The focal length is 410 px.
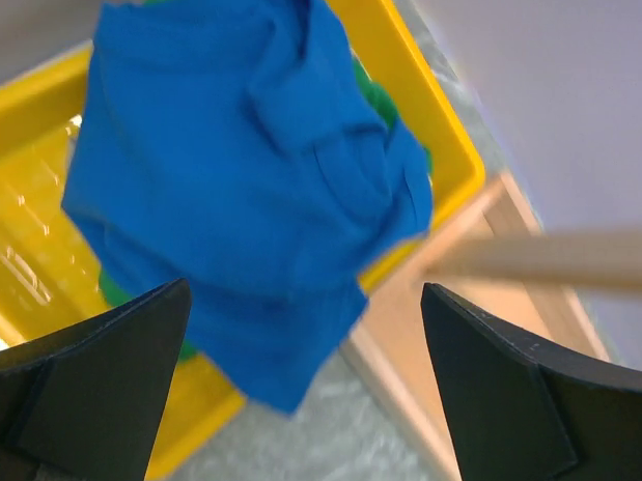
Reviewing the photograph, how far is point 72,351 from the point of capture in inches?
3.17

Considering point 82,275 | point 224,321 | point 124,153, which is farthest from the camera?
point 82,275

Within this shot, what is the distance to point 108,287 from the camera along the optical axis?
0.278 m

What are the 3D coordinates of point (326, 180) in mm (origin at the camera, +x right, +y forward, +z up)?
(3, 263, 38)

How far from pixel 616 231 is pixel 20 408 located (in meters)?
0.282

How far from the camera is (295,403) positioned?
29.1 cm

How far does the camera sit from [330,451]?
37.2 centimetres

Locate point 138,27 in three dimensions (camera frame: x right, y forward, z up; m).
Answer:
(-0.106, 0.234, 0.124)

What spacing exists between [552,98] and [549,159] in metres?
0.071

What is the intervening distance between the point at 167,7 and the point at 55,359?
0.779ft

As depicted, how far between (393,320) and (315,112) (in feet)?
0.755

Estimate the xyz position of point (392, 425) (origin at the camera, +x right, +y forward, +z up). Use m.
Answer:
(0.071, 0.398, -0.183)

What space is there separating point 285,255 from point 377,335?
6.94 inches

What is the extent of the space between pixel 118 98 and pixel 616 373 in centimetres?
26.1

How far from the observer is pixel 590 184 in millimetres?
431

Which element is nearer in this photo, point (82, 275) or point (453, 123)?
point (82, 275)

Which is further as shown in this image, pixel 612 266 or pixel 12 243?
pixel 12 243

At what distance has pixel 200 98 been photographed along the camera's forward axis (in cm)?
24.5

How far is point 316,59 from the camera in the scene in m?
0.248

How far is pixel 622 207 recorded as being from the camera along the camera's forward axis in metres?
0.422

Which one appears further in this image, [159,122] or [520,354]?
[159,122]

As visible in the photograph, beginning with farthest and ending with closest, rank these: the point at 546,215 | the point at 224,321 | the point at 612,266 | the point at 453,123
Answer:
1. the point at 546,215
2. the point at 453,123
3. the point at 224,321
4. the point at 612,266

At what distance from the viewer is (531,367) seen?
0.074 m
